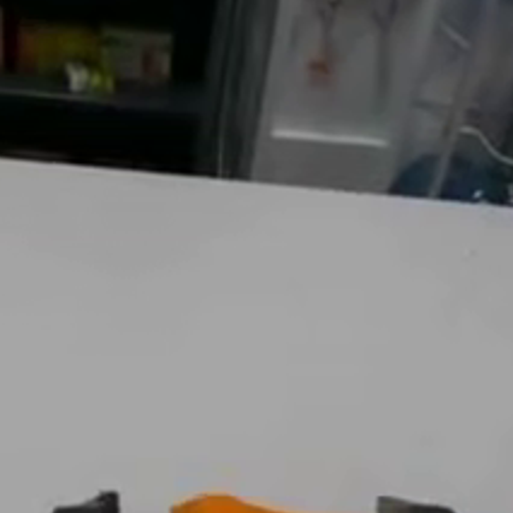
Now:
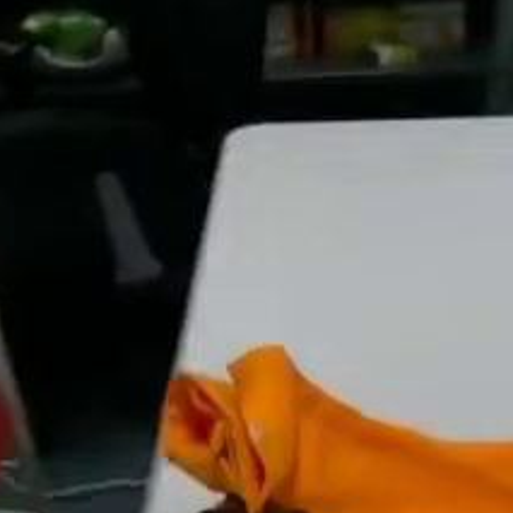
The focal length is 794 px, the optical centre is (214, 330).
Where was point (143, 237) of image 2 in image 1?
out of view
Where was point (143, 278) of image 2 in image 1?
out of view
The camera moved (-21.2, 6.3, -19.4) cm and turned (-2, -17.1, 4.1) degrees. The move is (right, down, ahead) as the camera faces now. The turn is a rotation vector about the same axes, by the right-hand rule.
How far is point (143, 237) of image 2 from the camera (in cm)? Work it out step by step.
Match in image 1: out of view, so can't triangulate
Depth by eye ~ 116.7 cm
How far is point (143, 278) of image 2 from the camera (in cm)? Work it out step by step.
Match in image 1: out of view, so can't triangulate
Depth by eye ~ 119.7 cm
